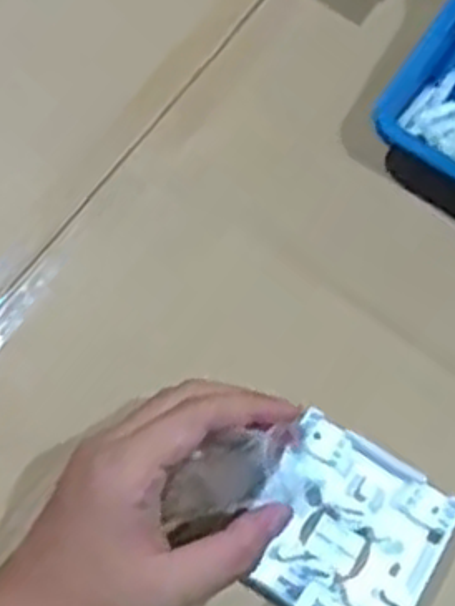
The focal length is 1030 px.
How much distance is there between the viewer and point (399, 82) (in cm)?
57.2

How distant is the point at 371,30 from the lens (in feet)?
2.076

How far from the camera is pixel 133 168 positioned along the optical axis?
0.582 metres

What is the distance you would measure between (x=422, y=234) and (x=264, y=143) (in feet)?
0.350

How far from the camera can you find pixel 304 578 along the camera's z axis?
503 millimetres

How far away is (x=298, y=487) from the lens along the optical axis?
1.692 feet

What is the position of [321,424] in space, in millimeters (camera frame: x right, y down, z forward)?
(47, 60, 528)

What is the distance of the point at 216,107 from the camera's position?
0.600 m

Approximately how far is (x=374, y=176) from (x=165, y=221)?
0.418ft

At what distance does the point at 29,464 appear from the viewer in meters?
0.524

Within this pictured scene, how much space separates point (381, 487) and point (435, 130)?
0.205 metres

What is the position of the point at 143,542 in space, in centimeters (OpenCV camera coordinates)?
(-3.6, 10.0, 44.7)

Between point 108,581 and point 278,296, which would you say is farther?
point 278,296

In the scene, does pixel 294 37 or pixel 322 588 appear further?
pixel 294 37

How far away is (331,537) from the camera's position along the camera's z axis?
1.688ft

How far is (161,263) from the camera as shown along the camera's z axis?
57.0cm

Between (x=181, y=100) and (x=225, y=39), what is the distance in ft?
0.180

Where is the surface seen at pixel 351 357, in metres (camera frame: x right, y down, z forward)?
(0.069, 0.030, 0.589)

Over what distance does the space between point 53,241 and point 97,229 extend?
2.5 cm

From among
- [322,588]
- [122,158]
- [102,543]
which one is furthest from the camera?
[122,158]

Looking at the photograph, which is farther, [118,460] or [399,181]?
[399,181]

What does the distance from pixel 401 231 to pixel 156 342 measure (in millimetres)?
160

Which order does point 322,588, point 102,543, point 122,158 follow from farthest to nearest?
point 122,158 → point 322,588 → point 102,543
